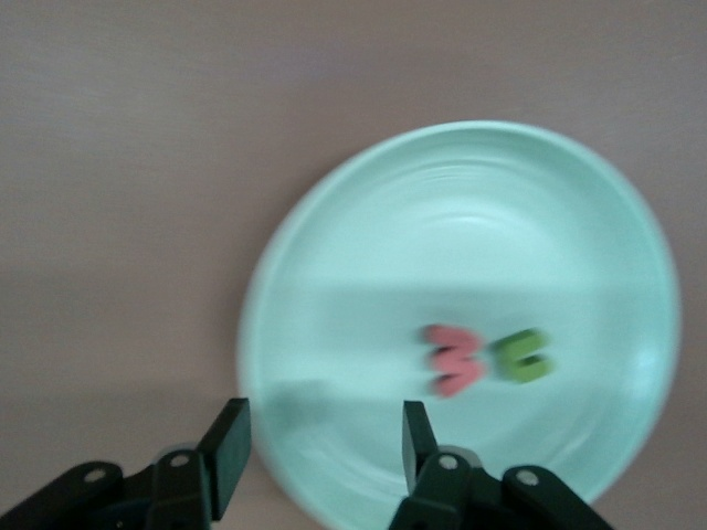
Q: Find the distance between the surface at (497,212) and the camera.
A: 198 mm
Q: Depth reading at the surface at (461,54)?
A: 194 mm
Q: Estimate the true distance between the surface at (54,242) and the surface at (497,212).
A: 196 mm
